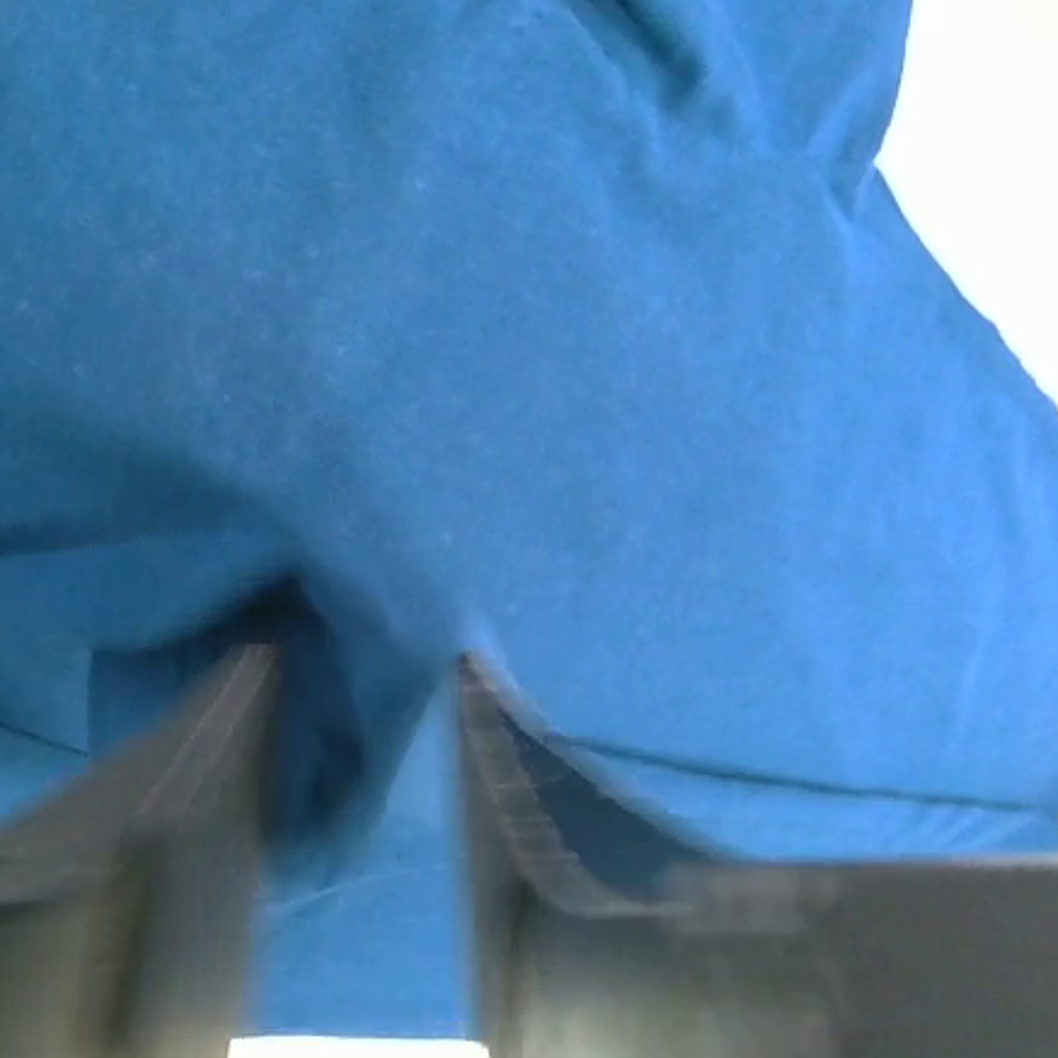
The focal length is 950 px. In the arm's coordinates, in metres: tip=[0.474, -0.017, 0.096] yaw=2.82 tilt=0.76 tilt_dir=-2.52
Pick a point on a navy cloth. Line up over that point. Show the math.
Navy cloth: at (374, 296)
Where the gripper would land: (203, 541)
Error right in the picture ≈ 0.043 m
Error up in the picture ≈ 0.053 m
Picture right, in the arm's axes = (cos(yaw), sin(yaw)) = (cos(2.82), sin(2.82)) = (-0.949, 0.316)
Picture up, in the arm's axes = (-sin(yaw), cos(yaw)) = (-0.316, -0.949)
Move = error right · picture right + error up · picture up = 0.043 · (-0.949, 0.316) + 0.053 · (-0.316, -0.949) = (-0.058, -0.037) m
New position = tip + move = (0.474, -0.017) + (-0.058, -0.037) = (0.416, -0.054) m
Distance to move = √((-0.058)² + (-0.037)²) = 0.069 m
Lined up already (within 0.02 m)? 0.069 ≥ 0.02, so no
